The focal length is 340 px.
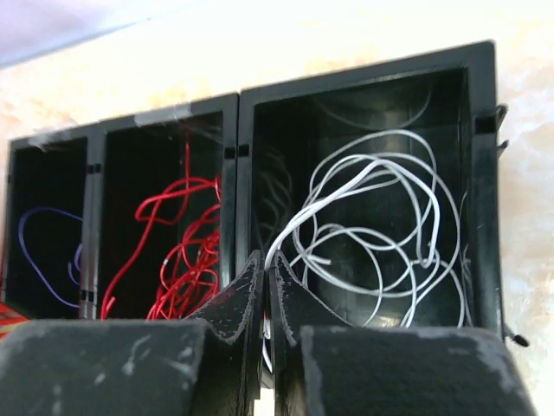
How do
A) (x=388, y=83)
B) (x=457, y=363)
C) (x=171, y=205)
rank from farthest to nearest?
(x=171, y=205), (x=388, y=83), (x=457, y=363)

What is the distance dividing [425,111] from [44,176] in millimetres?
321

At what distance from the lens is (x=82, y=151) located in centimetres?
28.8

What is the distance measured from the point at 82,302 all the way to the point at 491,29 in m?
0.318

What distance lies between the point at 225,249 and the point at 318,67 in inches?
6.22

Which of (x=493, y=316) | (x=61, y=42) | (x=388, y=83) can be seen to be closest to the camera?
(x=493, y=316)

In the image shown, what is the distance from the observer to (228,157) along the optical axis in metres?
0.184

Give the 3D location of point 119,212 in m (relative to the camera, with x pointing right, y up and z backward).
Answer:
(-0.113, -0.001, -0.242)

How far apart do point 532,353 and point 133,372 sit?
224mm

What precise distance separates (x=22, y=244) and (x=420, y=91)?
1.080 feet

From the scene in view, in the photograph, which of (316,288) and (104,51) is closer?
(316,288)

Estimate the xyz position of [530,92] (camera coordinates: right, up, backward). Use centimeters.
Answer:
(14.5, 6.8, -19.1)

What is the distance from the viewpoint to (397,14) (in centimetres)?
22.9

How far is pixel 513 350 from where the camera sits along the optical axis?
0.611ft

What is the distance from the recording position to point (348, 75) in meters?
0.157

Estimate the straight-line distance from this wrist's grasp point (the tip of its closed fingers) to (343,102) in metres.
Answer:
0.089

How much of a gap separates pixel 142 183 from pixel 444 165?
21.2 centimetres

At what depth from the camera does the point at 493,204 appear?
12.8cm

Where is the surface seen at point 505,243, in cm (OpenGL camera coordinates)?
(13.0, -1.8, -19.2)

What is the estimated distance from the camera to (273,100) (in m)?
0.174

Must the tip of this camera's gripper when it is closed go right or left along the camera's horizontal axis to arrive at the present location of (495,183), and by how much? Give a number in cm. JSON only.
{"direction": "right", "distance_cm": 8.7}

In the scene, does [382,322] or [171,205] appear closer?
[382,322]

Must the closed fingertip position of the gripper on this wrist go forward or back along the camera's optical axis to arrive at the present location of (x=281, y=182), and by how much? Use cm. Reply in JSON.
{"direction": "forward", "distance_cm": 5.6}

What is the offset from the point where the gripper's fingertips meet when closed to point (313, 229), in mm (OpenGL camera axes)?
(29, 7, -86)

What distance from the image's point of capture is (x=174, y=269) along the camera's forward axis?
10.92 inches

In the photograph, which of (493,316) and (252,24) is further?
(252,24)

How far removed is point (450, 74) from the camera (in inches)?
5.56
